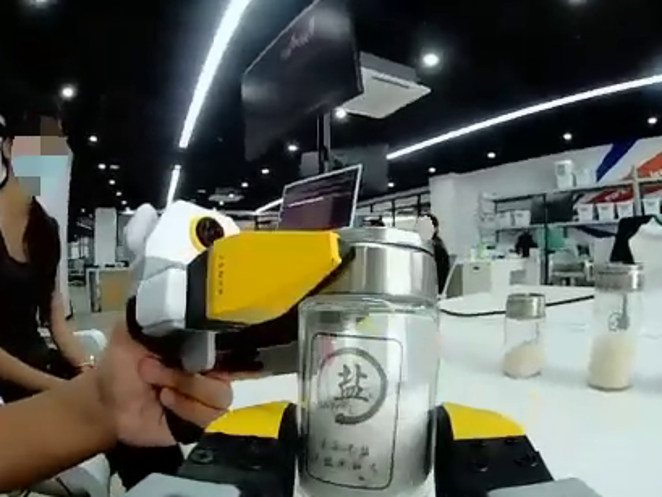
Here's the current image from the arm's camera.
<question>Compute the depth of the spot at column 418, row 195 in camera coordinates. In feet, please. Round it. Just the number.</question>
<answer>19</answer>
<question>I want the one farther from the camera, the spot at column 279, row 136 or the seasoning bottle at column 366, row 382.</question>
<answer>spot at column 279, row 136</answer>
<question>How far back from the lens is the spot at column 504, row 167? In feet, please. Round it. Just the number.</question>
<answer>17</answer>
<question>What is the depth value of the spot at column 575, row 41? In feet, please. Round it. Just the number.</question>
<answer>8</answer>
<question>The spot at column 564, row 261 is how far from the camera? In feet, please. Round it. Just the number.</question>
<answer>12</answer>
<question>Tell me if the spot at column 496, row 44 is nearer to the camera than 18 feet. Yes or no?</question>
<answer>yes</answer>
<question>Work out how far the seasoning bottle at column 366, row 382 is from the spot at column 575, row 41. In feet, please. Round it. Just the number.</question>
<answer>13</answer>
